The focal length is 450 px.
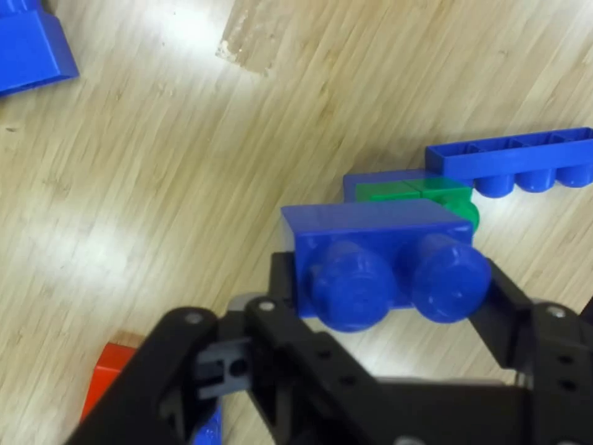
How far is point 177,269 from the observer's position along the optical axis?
0.35 m

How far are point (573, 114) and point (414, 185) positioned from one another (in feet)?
0.51

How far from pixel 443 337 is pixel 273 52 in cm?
26.8

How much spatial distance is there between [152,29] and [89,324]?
0.22 m

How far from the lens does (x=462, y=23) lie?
1.039 feet

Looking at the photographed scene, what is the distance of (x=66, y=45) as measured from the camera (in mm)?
293

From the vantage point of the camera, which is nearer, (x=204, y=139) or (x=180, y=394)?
(x=180, y=394)

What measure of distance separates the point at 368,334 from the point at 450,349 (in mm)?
76

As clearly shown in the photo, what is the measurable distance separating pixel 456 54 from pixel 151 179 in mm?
236

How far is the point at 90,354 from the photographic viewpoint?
0.36 m

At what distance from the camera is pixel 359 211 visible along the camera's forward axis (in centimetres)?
17.7

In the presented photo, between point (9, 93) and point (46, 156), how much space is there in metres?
0.04

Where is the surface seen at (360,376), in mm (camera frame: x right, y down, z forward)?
(12, 30, 88)

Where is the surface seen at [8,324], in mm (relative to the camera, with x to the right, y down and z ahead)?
(-218, 77, 347)

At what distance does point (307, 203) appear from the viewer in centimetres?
34.2

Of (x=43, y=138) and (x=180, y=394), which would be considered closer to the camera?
(x=180, y=394)

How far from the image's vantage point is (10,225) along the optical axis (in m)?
0.33

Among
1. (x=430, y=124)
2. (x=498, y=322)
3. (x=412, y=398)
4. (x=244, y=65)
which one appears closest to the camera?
(x=412, y=398)

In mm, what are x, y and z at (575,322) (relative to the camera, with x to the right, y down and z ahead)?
(73, 26, 117)

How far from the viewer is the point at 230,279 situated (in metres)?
0.35

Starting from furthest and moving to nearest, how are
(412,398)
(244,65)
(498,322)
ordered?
(244,65) > (498,322) > (412,398)

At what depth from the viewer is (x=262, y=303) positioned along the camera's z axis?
123 mm
